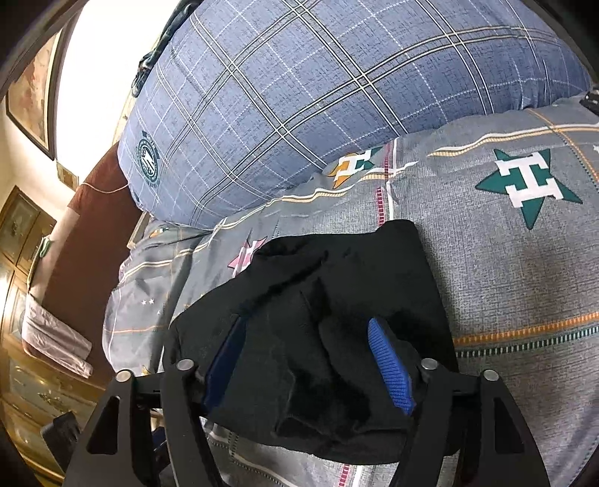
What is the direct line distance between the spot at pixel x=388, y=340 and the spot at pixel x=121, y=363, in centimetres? Approximately 67.3 cm
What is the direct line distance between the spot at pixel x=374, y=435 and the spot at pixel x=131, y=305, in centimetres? Approximately 67.0 cm
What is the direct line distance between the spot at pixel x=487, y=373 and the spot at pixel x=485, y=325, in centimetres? Approximately 6.9 cm
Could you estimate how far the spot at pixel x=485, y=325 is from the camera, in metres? Approximately 0.112 m
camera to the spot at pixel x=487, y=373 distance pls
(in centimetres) Approximately 6.1 cm
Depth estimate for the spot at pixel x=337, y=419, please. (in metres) Approximately 0.129 m
